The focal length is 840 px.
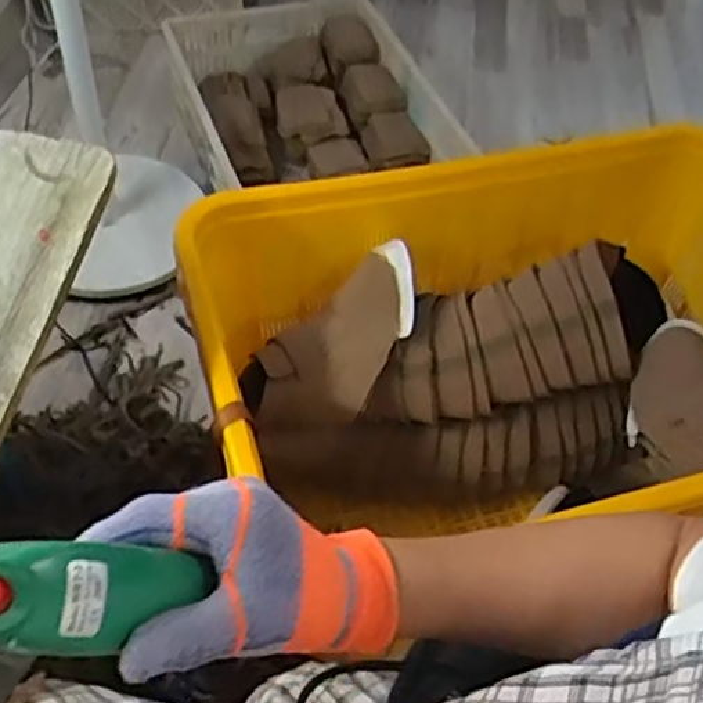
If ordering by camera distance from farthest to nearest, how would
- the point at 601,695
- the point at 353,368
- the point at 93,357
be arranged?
the point at 93,357
the point at 353,368
the point at 601,695

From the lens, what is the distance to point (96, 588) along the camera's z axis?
0.307 meters

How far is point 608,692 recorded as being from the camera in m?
0.312

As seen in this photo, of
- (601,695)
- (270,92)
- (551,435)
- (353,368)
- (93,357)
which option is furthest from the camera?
(270,92)

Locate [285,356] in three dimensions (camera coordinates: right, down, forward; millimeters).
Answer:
(-78, 6, 1002)

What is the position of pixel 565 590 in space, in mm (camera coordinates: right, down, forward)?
(108, 120, 422)

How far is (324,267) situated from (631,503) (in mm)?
516

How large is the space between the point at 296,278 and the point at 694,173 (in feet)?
1.873

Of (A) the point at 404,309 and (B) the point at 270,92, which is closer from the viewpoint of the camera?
(A) the point at 404,309

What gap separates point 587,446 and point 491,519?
17.5cm

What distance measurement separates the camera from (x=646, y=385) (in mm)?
1060

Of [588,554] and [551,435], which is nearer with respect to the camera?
[588,554]

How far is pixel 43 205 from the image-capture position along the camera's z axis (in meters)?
0.779

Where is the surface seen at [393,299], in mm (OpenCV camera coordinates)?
(51, -63, 1018)

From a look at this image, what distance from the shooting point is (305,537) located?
38.3cm

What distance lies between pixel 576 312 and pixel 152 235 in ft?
2.576

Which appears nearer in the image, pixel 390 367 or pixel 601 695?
pixel 601 695

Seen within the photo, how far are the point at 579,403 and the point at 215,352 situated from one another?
0.508 metres

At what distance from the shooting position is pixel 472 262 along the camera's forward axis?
121.0 centimetres

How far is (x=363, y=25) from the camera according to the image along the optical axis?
1664 millimetres

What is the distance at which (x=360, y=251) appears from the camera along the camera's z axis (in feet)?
3.633

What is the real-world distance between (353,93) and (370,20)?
162 mm

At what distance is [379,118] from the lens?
1.549m
